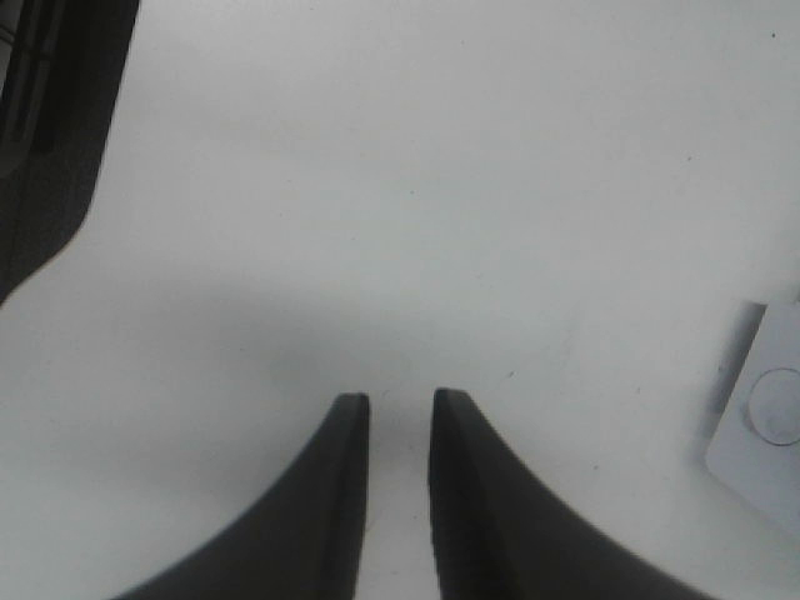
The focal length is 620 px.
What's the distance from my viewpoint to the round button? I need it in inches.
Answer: 12.0 inches.
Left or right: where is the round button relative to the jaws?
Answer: Right.
